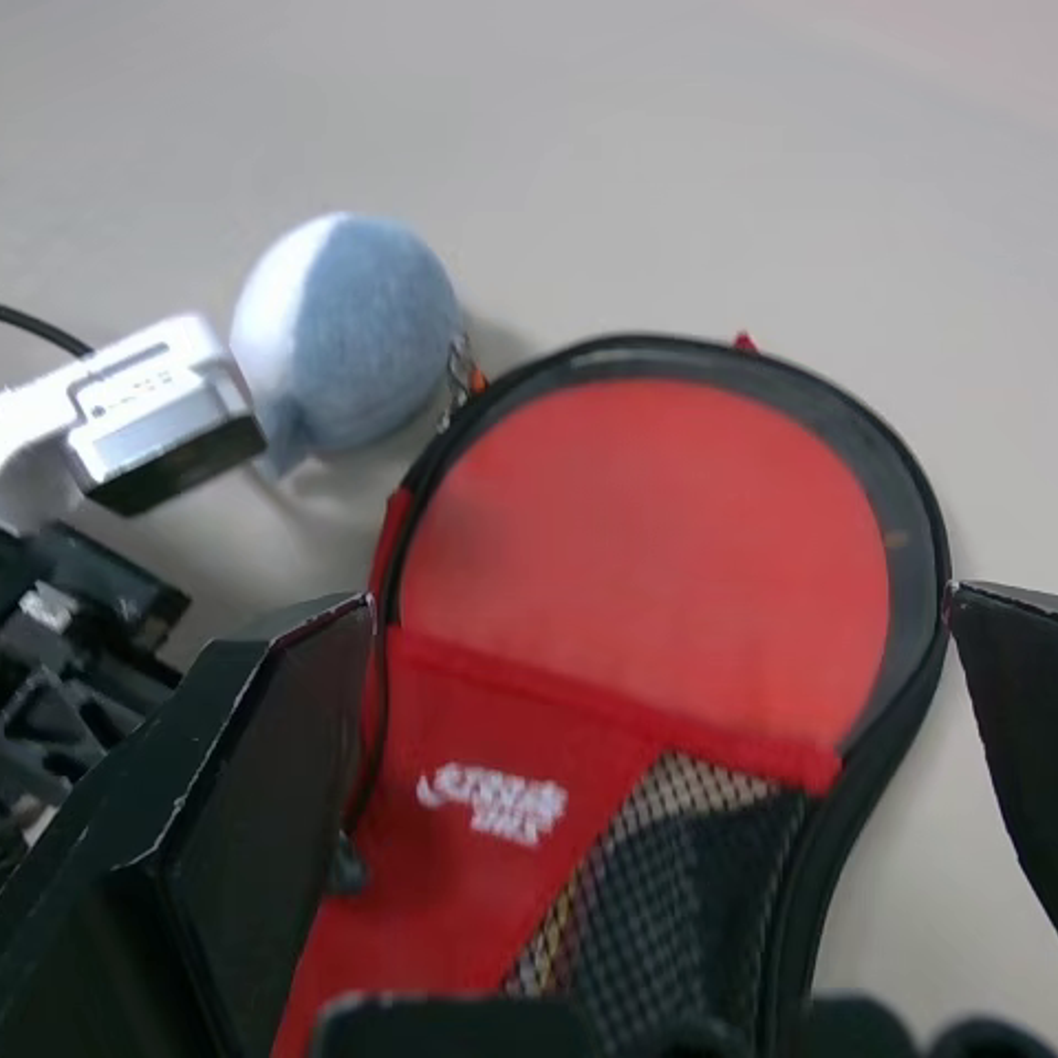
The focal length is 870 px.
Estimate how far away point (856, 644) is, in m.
0.243
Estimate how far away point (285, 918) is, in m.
0.074
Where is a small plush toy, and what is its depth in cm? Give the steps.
Pixel: (344, 329)
Opposite edges: (301, 227), (379, 435)
Apparent span = √((379 − 301)² + (435 − 227)²) = 222 px
Physical span ≈ 6.9 cm
Depth = focal length × physical span ÷ apparent span = 870 × 6.9 ÷ 222 = 27.0 cm
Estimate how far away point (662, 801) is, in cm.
21.4
